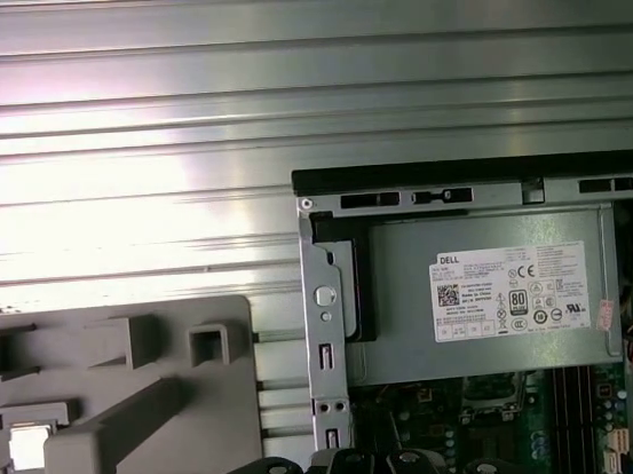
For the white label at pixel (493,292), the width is 42 mm.
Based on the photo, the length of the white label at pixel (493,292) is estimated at 77 mm.
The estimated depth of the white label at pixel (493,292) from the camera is 219 mm.
